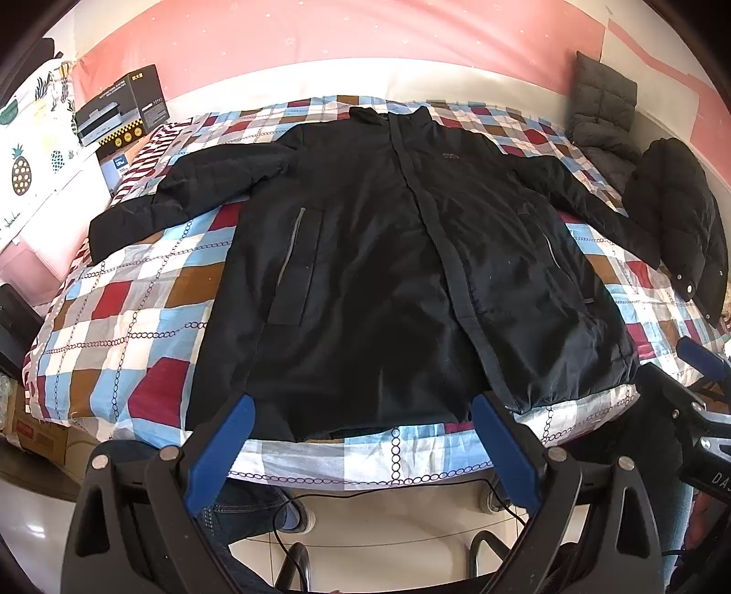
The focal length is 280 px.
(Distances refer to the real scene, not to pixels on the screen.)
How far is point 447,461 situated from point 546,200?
1.450 feet

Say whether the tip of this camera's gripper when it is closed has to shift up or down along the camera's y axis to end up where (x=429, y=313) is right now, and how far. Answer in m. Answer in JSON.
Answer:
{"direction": "up", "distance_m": 0.034}

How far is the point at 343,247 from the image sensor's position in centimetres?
30.4

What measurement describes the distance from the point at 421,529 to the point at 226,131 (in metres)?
1.086

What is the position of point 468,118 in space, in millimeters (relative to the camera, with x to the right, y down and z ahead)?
(335, -608, 681)

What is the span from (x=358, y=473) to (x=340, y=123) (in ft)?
2.039

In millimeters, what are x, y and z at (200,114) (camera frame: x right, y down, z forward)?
(-562, -687, 674)

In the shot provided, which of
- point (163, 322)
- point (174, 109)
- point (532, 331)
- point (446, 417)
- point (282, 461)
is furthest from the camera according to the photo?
point (174, 109)

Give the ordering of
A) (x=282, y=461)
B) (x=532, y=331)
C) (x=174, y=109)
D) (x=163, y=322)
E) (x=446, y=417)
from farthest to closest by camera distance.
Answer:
(x=174, y=109) → (x=163, y=322) → (x=532, y=331) → (x=282, y=461) → (x=446, y=417)

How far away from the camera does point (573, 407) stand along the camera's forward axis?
0.214m

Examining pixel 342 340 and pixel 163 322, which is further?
pixel 163 322

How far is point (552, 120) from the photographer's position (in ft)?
2.338

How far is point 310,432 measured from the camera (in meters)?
0.187

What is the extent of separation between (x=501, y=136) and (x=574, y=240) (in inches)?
19.87

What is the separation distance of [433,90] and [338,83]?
1.032ft

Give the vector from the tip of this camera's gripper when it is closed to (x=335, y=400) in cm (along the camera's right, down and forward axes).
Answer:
(-1.9, 2.8, 6.5)

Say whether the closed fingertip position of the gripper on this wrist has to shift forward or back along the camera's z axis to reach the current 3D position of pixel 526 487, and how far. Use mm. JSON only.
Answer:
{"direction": "back", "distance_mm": 70}

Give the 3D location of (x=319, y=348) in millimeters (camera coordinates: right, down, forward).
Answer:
(-35, 30, 229)

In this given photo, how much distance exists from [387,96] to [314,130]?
446 mm

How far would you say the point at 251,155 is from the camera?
39.8 cm

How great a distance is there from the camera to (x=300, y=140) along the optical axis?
469mm

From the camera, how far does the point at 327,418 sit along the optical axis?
0.617 feet

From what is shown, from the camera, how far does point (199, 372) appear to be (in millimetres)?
203

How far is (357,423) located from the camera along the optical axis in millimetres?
181

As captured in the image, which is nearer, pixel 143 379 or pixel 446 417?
pixel 446 417

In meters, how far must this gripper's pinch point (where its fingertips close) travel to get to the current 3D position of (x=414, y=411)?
0.073
